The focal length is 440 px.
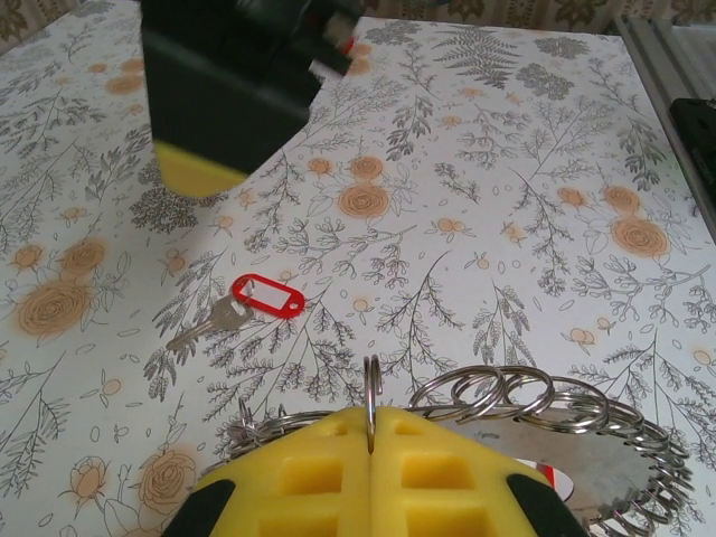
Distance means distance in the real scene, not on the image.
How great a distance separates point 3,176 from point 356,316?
0.324 meters

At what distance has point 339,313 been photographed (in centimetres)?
27.1

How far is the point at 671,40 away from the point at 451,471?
2.097ft

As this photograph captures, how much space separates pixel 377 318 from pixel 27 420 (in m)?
0.198

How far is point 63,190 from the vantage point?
34.5 cm

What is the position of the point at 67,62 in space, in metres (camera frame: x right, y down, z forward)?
(-0.330, -0.232, 0.483)

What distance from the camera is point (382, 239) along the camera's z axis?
0.311 metres

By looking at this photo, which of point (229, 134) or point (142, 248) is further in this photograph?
point (142, 248)

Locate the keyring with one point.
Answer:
(526, 394)

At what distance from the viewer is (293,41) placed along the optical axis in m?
0.139

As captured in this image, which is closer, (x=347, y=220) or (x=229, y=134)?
(x=229, y=134)

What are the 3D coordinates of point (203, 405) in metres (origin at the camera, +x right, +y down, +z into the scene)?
(-0.086, 0.074, 0.234)

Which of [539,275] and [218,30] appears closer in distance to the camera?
[218,30]

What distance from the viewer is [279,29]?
0.131 metres

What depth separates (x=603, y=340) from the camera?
25.9 centimetres

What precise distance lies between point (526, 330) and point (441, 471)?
0.687ft

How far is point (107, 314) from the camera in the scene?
271mm

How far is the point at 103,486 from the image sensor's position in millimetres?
208
